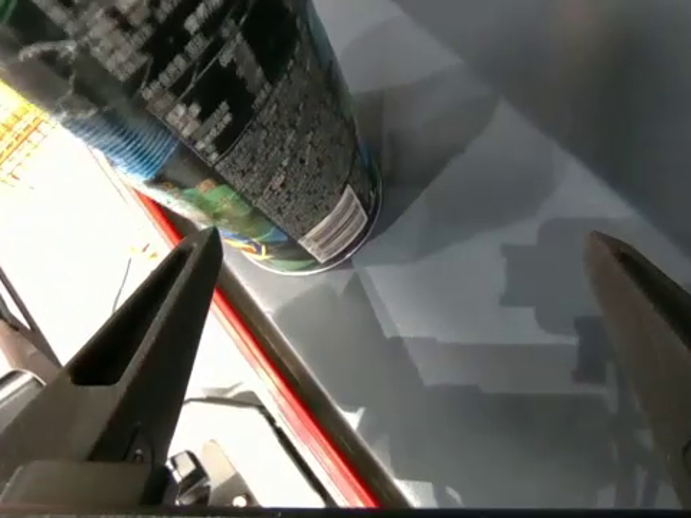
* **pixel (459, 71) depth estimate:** 0.231 meters.
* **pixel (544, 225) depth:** 0.201 meters.
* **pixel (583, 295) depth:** 0.189 meters.
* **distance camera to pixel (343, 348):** 0.198 meters.
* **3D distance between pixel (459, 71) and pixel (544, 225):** 0.090 meters.
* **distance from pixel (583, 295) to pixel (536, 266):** 0.022 meters.
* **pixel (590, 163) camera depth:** 0.206 meters.
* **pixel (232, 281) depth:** 0.217 meters.
